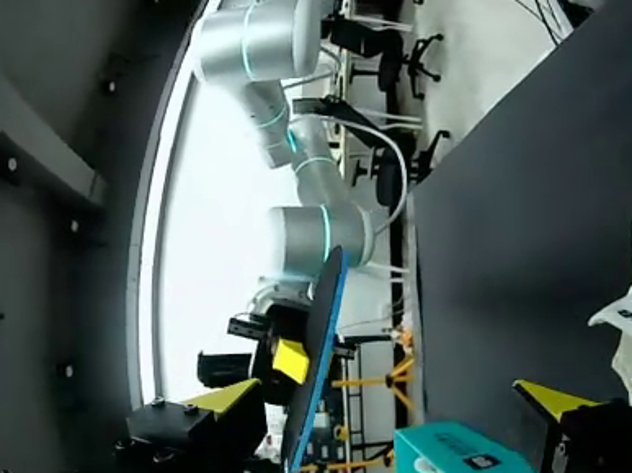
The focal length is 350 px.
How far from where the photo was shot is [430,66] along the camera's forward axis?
9.313ft

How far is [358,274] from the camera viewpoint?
335.0 centimetres

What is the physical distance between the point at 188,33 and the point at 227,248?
2608mm

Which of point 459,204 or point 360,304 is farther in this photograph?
point 360,304

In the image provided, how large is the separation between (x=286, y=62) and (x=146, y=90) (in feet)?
11.866

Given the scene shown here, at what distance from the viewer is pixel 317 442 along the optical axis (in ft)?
8.378

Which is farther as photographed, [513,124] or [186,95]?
[186,95]

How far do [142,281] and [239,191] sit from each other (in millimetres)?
1311

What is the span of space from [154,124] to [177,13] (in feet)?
5.507

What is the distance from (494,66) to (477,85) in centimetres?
21.8

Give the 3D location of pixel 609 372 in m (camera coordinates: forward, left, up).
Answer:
(0.293, -0.364, -0.174)

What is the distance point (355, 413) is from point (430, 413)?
8.321 feet

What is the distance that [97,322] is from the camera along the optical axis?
271.2cm

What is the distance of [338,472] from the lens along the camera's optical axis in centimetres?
248.5

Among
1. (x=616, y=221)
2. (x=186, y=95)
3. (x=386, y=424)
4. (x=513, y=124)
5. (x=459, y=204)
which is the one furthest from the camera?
(x=186, y=95)

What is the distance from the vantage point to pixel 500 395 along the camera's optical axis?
0.542 meters

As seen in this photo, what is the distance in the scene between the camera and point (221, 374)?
84.63 inches

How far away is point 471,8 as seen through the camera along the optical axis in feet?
6.634

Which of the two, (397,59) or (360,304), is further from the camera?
(360,304)

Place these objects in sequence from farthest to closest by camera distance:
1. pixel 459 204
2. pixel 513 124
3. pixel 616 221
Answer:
pixel 459 204 → pixel 513 124 → pixel 616 221

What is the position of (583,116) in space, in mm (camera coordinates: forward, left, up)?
(362, -370, 184)

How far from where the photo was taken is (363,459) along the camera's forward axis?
294.1 centimetres

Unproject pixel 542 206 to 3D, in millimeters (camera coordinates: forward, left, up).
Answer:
(465, -359, 54)
